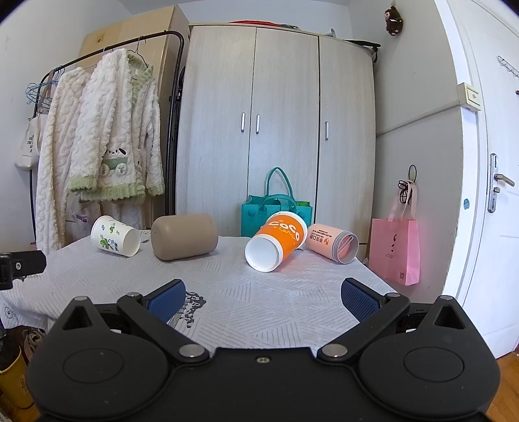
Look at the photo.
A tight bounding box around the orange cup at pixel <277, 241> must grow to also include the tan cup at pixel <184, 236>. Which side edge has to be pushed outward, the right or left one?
Left

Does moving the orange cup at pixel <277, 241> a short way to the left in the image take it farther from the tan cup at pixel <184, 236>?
No

